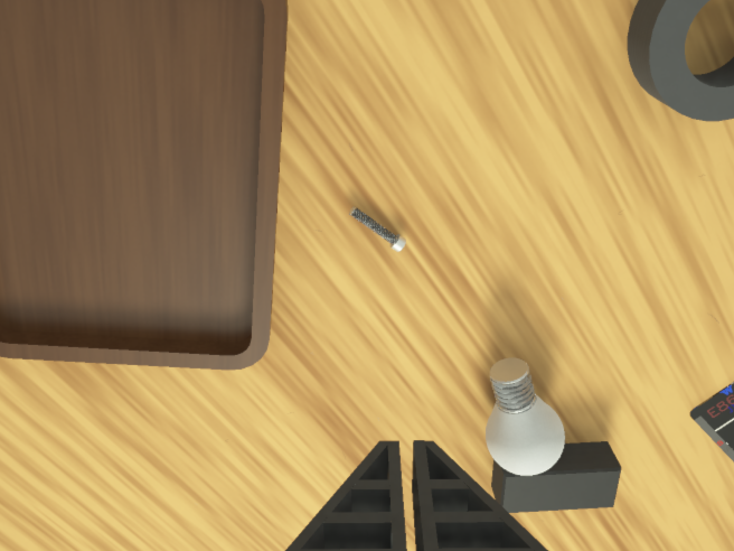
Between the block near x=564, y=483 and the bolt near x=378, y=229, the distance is 15.0 cm.
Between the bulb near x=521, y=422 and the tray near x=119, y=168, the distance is 18.9 cm.
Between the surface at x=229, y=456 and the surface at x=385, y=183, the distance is 15.1 cm.
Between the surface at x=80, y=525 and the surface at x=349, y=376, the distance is 15.7 cm.
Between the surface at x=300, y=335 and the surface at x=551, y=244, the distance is 11.0 cm.
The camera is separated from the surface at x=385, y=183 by 27.3 cm.
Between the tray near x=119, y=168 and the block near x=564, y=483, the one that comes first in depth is the tray.
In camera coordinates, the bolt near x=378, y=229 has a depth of 27.7 cm.
